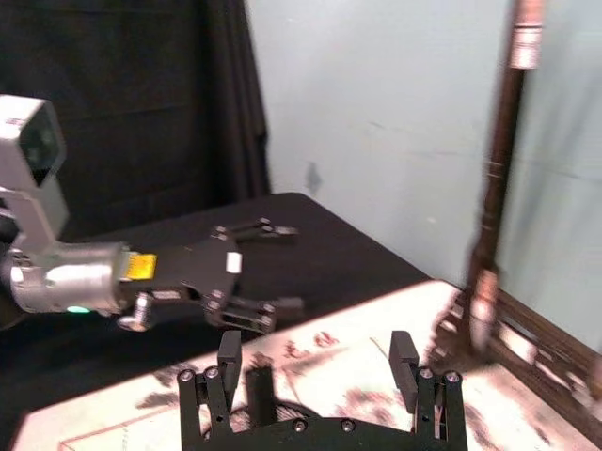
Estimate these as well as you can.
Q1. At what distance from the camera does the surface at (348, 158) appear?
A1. 62.3 cm.

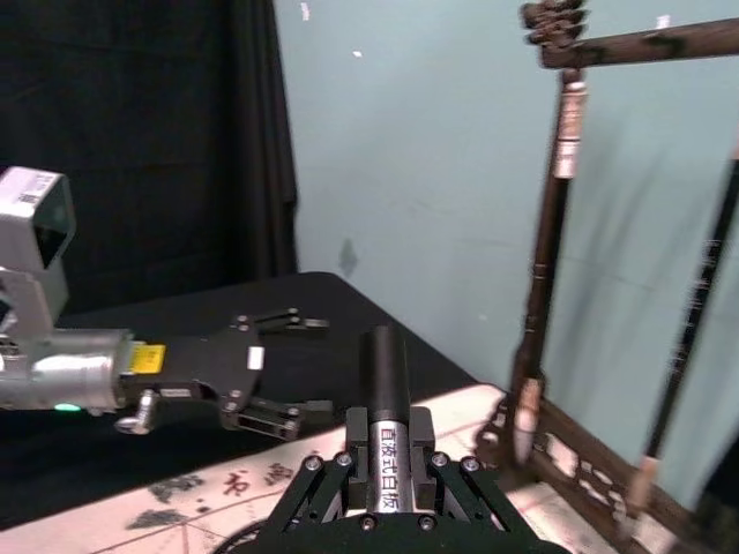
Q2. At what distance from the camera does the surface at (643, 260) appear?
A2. 34.4 cm.

